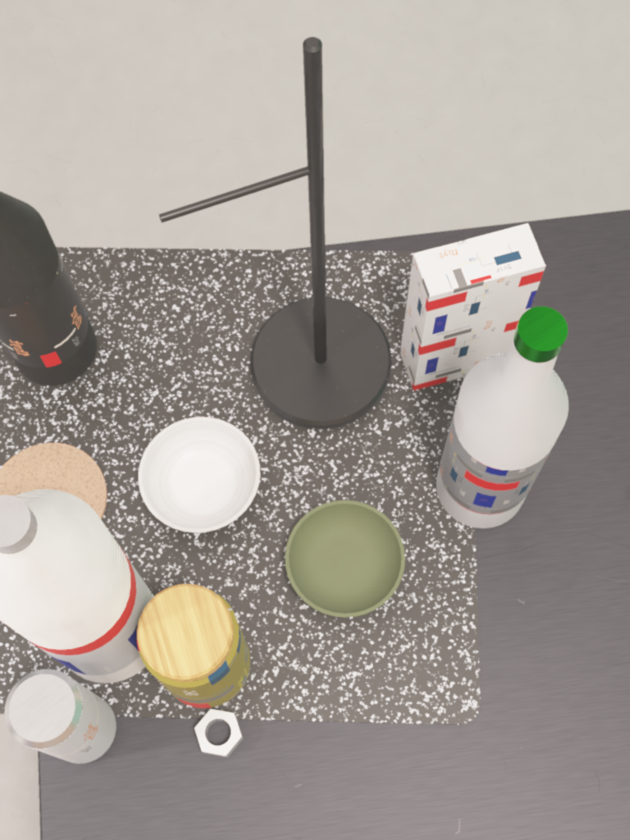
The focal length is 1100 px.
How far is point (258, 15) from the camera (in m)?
2.169
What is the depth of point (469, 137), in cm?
205.6
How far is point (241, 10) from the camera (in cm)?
217.5
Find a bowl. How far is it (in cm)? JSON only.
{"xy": [344, 559], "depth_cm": 91.6}
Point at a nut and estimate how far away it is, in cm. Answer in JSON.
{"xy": [207, 723], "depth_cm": 85.6}
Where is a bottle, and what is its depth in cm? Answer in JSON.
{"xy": [70, 585], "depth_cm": 66.0}
